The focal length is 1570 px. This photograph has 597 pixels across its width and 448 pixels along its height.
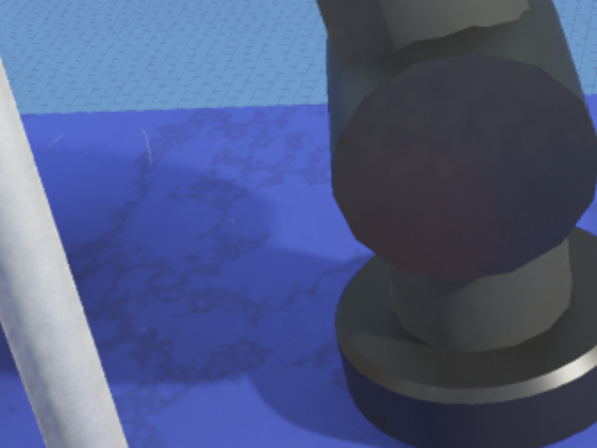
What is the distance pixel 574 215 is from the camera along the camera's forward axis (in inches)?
21.89

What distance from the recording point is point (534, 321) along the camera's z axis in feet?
1.994

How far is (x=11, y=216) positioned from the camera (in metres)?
0.385

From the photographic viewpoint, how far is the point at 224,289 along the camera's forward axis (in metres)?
0.734

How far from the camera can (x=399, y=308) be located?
62.7 cm

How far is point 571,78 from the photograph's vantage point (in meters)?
0.539
